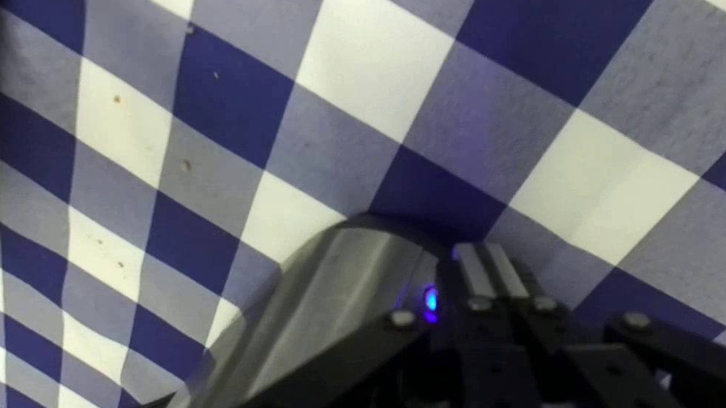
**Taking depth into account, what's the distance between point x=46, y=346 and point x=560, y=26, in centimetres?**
I'd say 35.0 cm.

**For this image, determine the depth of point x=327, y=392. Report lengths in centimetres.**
The depth is 9.5 cm.

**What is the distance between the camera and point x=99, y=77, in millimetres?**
It's 226 mm away.

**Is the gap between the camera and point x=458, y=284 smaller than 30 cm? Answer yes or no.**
Yes.

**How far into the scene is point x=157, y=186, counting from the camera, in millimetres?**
I'd estimate 245 mm.

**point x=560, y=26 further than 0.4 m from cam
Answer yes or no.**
No.

